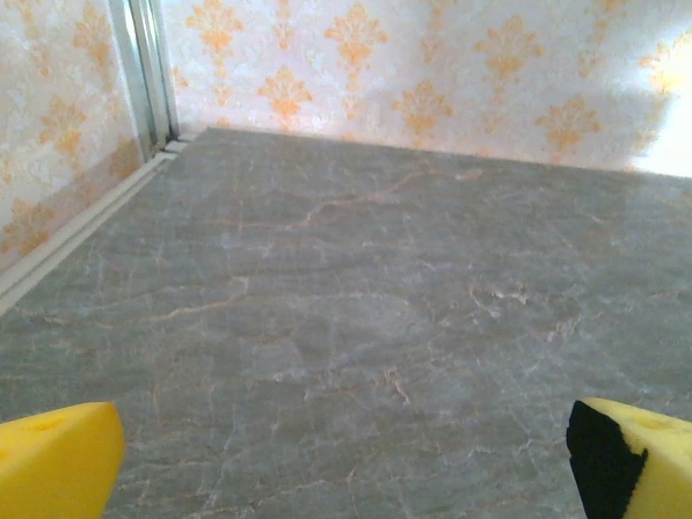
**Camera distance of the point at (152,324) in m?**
0.252 metres, roughly.

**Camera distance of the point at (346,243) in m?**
0.325 metres, roughly.

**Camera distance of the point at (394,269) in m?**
0.306 metres, roughly.

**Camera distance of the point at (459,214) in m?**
0.367 metres, roughly.

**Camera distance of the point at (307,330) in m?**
0.256 metres, roughly.

